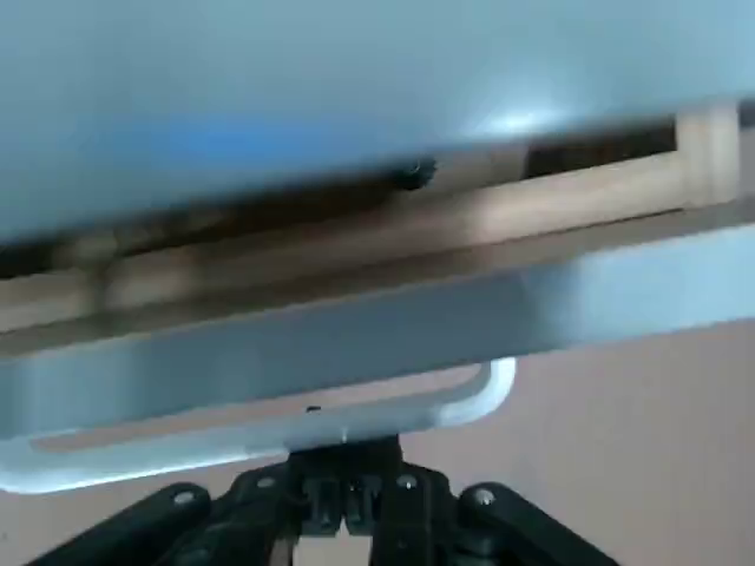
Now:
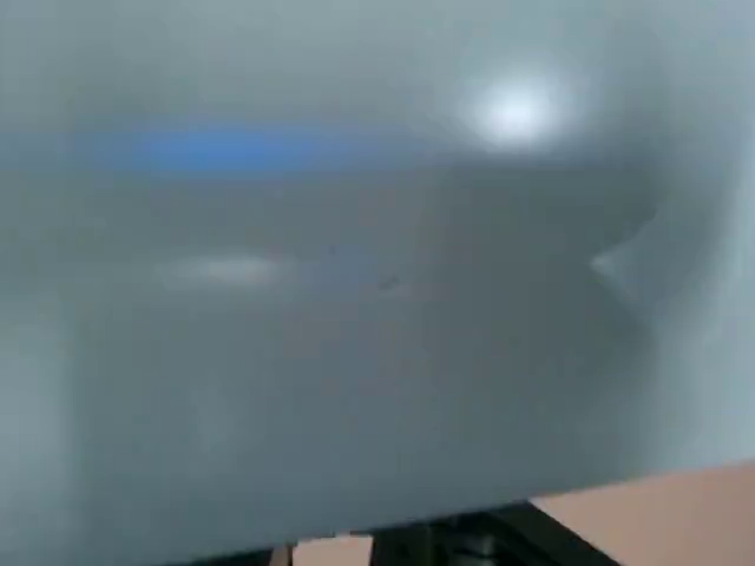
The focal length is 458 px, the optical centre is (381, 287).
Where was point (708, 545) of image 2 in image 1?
[704, 520]
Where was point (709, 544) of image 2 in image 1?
[705, 519]
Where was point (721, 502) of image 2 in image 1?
[719, 476]
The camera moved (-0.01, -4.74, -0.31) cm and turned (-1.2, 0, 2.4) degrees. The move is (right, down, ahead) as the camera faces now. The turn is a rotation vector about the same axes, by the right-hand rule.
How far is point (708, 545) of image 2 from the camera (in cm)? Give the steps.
Match in image 1: (704, 520)
Lens distortion: small
Without the rotation = (704, 520) rotated by (1.2, 0, -2.4) degrees = (710, 495)
Disparity in y = 495 - 545 = -50 px
Pixels from centre = 495 - 287 = 208 px
Depth = (focal length * move down - pixels from centre * move ahead) / disparity = (458 * (-4.74) - 208 * (-0.31)) / (-50) = (-2170.92 - (-64.48)) / (-50) = -2106.44 / (-50) = 42.1 cm
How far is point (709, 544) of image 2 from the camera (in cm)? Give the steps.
Match in image 1: (705, 519)
Lens distortion: small
Without the rotation = (705, 519) rotated by (1.2, 0, -2.4) degrees = (711, 494)
Disparity in y = 494 - 544 = -50 px
Pixels from centre = 494 - 287 = 207 px
Depth = (focal length * move down - pixels from centre * move ahead) / disparity = (458 * (-4.74) - 207 * (-0.31)) / (-50) = (-2170.92 - (-64.17)) / (-50) = -2106.75 / (-50) = 42.1 cm
